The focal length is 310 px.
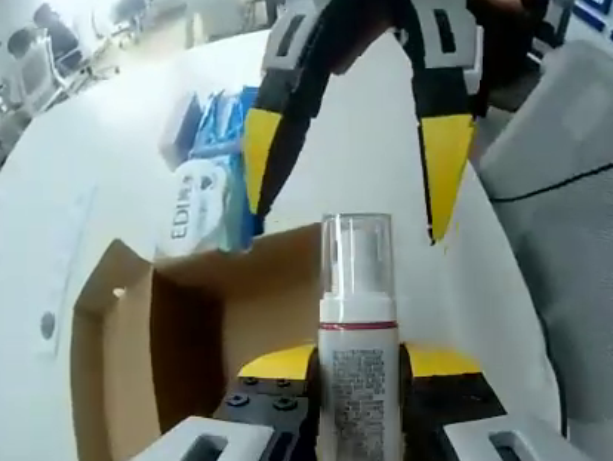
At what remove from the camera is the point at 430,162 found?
10.9cm

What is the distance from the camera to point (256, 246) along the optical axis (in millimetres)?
233

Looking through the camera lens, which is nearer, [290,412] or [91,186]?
[290,412]

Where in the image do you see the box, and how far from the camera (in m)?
(153,341), 0.200 m

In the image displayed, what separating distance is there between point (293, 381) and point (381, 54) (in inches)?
23.88

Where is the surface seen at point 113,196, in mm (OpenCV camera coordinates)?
(-303, -47, 419)

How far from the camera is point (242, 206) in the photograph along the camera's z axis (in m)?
0.309

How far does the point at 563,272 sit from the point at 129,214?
1.756 feet

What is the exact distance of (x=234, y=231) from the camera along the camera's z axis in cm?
28.5

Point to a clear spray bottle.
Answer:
(356, 377)

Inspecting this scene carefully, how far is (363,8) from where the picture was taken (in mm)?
131

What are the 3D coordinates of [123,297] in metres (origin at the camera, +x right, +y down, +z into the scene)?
(-0.178, 0.065, 0.261)

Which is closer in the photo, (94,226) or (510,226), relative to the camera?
(510,226)

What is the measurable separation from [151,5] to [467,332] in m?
4.720

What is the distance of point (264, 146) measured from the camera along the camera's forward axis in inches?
5.33

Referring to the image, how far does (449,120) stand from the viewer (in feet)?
0.343

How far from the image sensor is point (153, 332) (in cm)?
20.4

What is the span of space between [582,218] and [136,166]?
59.3 centimetres
